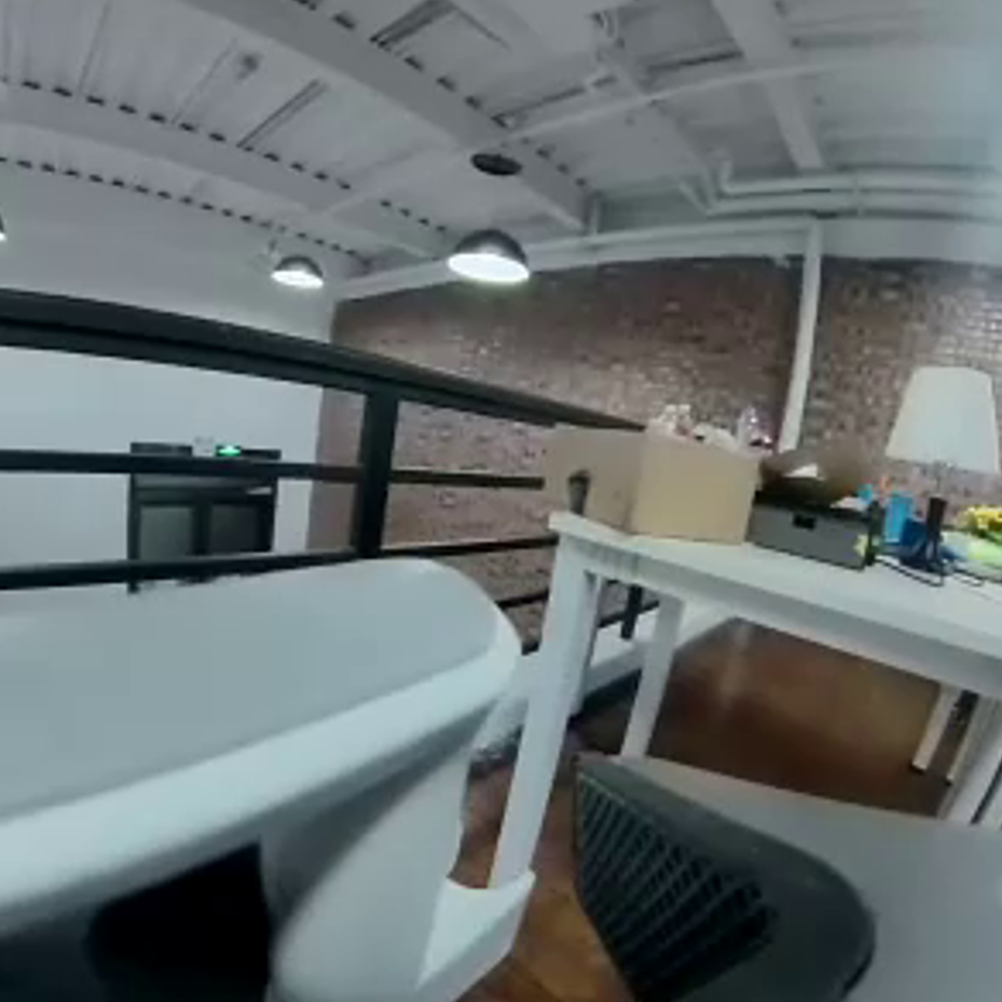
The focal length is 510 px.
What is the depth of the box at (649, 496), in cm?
67.3
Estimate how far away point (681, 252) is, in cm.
339.9
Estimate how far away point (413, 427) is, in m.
5.553
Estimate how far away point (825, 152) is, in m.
2.307
